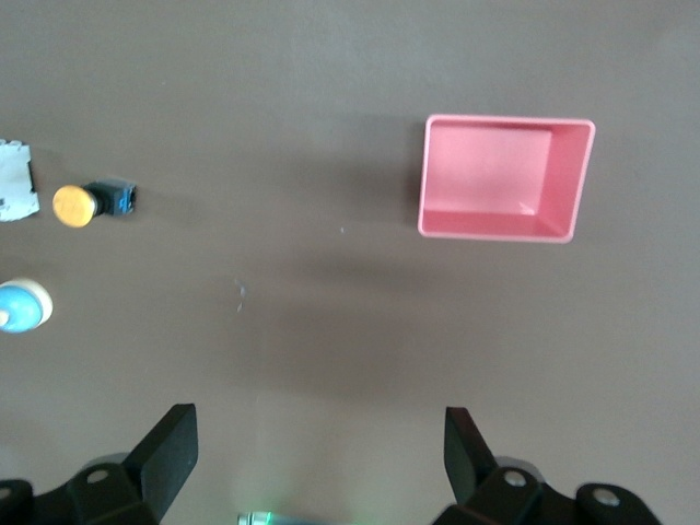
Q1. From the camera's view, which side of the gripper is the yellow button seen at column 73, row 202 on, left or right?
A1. left

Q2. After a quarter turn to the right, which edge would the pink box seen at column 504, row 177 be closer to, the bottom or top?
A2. bottom

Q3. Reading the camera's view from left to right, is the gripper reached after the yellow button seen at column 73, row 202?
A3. yes

